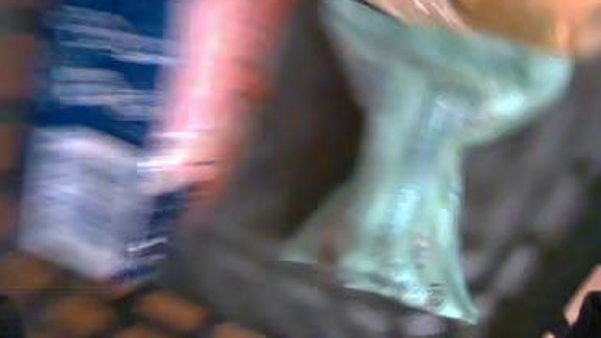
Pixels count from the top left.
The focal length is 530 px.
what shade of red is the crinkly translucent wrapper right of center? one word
Green

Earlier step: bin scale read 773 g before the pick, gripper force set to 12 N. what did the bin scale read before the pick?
The bin scale read 773 g before the pick.

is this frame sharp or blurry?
It's blurry, with smearing across most of the frame.

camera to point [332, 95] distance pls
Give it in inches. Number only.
9

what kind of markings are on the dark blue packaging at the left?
It has pale, smeared markings that look like lines of print, too blurred to read.

